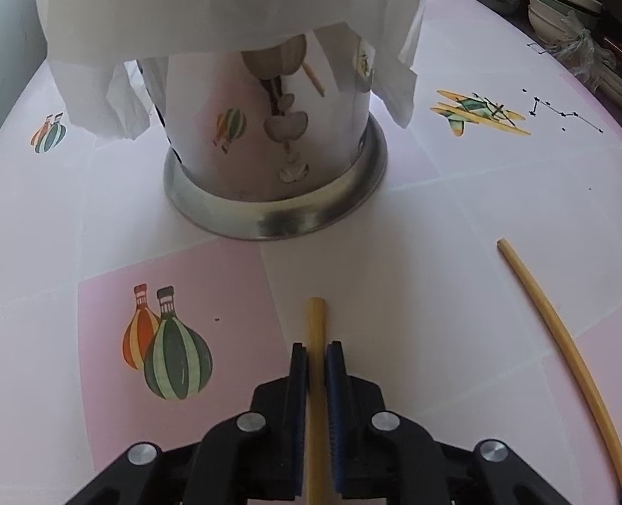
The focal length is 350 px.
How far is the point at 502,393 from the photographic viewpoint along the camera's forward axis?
4.58 inches

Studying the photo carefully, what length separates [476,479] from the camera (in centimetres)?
5.9

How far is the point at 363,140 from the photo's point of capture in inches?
6.33

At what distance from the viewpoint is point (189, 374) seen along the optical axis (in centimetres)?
12.5

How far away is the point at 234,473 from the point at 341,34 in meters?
0.123

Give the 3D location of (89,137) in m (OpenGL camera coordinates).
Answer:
(-0.157, 0.084, -0.201)

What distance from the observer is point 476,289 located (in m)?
0.139

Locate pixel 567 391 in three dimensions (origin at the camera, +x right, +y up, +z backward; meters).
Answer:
(0.114, -0.059, -0.113)

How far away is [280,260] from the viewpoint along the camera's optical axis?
149 millimetres

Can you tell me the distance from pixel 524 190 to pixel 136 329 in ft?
0.685

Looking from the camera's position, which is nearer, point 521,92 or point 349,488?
point 349,488

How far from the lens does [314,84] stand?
106 mm

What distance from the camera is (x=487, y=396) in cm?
11.7

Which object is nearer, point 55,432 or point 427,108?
point 55,432

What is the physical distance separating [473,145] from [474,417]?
149mm

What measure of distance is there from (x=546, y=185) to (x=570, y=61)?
515 millimetres

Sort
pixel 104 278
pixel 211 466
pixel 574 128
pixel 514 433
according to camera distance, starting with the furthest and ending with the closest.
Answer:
pixel 574 128, pixel 104 278, pixel 514 433, pixel 211 466

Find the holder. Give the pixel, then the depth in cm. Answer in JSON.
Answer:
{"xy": [277, 163], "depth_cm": 13.0}
